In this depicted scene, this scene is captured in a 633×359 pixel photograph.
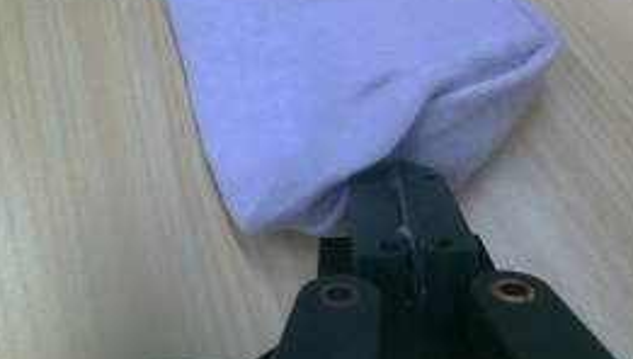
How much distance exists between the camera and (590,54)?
127 millimetres

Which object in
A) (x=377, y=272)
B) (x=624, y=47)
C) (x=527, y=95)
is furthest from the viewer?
(x=624, y=47)

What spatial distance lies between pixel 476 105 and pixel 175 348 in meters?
0.077

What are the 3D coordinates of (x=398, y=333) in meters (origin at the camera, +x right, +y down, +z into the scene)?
(0.011, 0.020, 0.070)

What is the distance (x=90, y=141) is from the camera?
135 millimetres

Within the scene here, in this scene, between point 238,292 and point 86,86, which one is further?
point 86,86

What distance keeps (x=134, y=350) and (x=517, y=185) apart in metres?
0.089

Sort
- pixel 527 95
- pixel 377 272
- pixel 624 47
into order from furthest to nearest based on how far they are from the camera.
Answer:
pixel 624 47 → pixel 527 95 → pixel 377 272

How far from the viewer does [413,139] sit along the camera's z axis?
91mm

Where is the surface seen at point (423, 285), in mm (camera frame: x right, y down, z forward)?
(14, 14, 68)

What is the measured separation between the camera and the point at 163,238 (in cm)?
12.1

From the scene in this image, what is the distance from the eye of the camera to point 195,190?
0.126 meters

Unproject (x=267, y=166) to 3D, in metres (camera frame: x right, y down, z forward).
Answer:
(-0.009, -0.003, 0.102)

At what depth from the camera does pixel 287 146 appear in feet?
0.334

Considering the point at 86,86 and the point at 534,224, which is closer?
the point at 534,224

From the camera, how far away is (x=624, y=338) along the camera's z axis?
9.9 centimetres

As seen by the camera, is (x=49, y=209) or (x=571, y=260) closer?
(x=571, y=260)

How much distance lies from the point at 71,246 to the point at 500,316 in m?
0.100

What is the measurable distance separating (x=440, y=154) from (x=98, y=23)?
110 mm

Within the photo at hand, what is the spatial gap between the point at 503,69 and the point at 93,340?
0.324 feet

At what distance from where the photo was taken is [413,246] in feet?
0.230

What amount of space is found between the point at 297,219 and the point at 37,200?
2.83 inches

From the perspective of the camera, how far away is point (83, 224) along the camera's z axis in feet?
0.411
